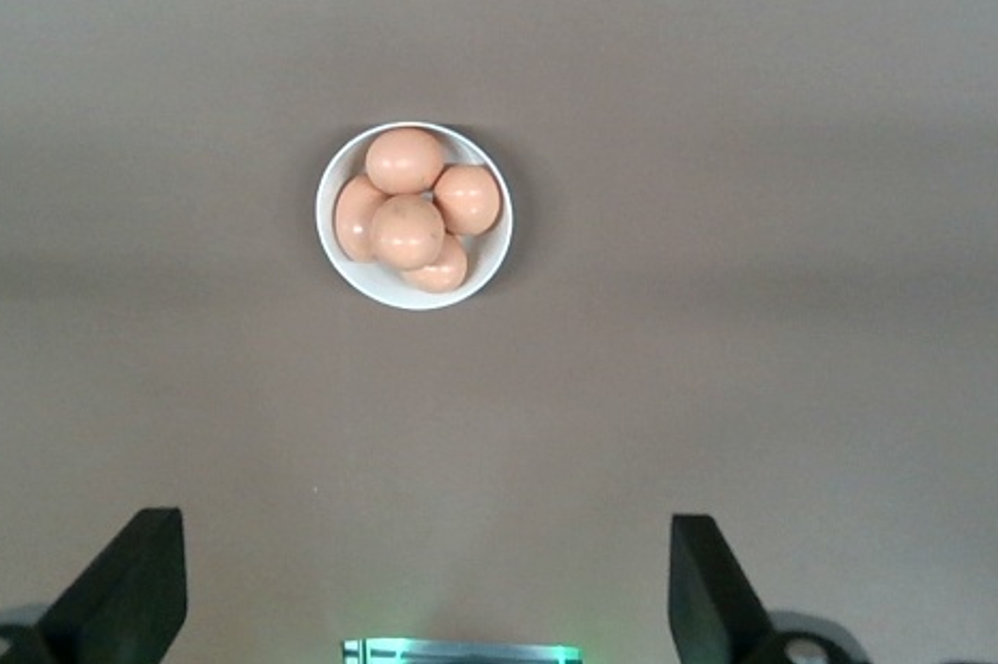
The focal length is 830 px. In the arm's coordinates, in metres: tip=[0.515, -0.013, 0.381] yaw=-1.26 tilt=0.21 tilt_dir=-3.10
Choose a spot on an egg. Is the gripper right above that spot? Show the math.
Egg: at (405, 161)
Going straight down, the gripper lands at: (500, 136)
Offset right in the image ≈ -0.053 m
Offset up in the image ≈ -0.005 m
Image right, in the arm's axes = (cos(yaw), sin(yaw)) = (cos(-1.26), sin(-1.26)) = (0.306, -0.952)
Image up, in the arm's axes = (-sin(yaw), cos(yaw)) = (0.952, 0.306)
Move = offset right × image right + offset up × image up = -0.053 × (0.306, -0.952) + (-0.005) × (0.952, 0.306) = (-0.021, 0.049) m
New position = tip + move = (0.515, -0.013) + (-0.021, 0.049) = (0.494, 0.036) m
Length of the move = √((-0.021)² + 0.049²) = 0.053 m
Lined up (within 0.02 m)? 0.053 ≥ 0.02, so no
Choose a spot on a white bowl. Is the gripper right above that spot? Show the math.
White bowl: at (487, 249)
Going straight down, the gripper lands at: (500, 136)
Offset right in the image ≈ -0.007 m
Offset up in the image ≈ -0.064 m
Image right, in the arm's axes = (cos(yaw), sin(yaw)) = (cos(-1.26), sin(-1.26)) = (0.306, -0.952)
Image up, in the arm's axes = (-sin(yaw), cos(yaw)) = (0.952, 0.306)
Move = offset right × image right + offset up × image up = -0.007 × (0.306, -0.952) + (-0.064) × (0.952, 0.306) = (-0.063, -0.013) m
New position = tip + move = (0.515, -0.013) + (-0.063, -0.013) = (0.452, -0.026) m
Length of the move = √((-0.063)² + (-0.013)²) = 0.064 m
Lined up (within 0.02 m)? 0.064 ≥ 0.02, so no
